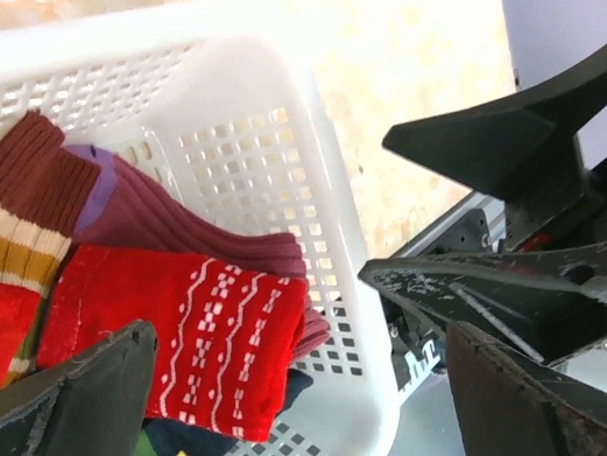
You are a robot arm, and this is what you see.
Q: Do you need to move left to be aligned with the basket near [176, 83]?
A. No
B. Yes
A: B.
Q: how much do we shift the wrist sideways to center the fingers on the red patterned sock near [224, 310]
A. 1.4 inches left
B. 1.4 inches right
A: A.
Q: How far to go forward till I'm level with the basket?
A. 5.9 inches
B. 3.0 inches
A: A.
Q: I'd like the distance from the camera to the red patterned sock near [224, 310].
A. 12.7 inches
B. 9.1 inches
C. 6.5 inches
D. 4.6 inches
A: B.
